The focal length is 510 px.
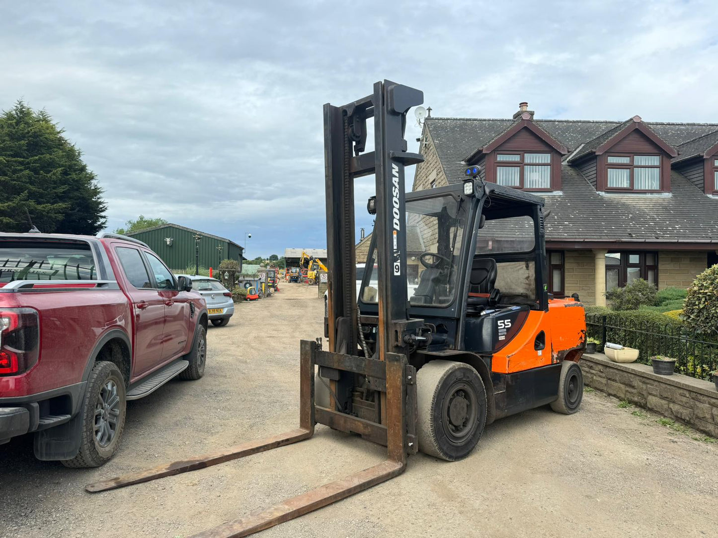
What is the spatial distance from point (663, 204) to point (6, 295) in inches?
710

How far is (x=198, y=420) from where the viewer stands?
19.2ft

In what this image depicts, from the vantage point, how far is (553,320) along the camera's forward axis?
229 inches

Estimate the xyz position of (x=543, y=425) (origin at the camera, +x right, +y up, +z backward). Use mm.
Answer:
(2100, -1780, -5762)

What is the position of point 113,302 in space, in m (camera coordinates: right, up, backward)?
(-2.19, -0.30, -4.52)

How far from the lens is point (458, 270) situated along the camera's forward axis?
15.5ft

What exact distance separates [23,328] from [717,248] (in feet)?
56.6

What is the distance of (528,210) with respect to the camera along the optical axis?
19.1ft

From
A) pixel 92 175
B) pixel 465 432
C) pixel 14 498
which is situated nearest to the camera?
pixel 14 498

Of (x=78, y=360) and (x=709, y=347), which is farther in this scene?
(x=709, y=347)

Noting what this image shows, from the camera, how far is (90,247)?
4.95 metres

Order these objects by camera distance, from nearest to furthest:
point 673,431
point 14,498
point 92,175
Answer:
1. point 14,498
2. point 673,431
3. point 92,175

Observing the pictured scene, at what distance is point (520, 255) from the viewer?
233 inches

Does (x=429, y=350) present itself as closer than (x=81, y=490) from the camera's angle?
No

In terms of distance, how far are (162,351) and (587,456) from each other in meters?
4.74

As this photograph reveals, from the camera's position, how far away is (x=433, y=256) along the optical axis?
5035 mm

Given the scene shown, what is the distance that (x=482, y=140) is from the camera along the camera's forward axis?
1991 centimetres

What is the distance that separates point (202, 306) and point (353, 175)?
4.32m

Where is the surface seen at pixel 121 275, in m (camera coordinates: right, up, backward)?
(-2.38, -0.06, -5.09)

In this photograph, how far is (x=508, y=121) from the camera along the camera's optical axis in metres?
21.0

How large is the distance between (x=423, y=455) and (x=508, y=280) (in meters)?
2.42

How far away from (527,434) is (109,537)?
4051 millimetres
